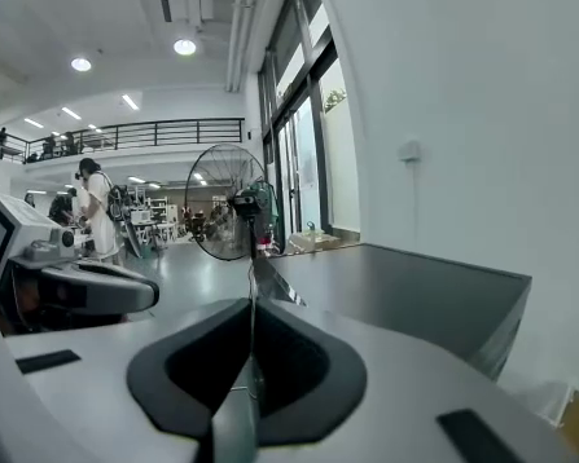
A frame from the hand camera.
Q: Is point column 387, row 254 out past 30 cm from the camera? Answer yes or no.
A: Yes.
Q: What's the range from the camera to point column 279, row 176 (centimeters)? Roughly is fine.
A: 327 cm.
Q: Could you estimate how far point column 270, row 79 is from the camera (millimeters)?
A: 3255 mm.
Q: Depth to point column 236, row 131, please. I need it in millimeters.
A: 4524 mm.
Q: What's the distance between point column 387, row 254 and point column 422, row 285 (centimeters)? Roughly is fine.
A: 25 cm.
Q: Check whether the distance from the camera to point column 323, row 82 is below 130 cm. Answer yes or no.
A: No.
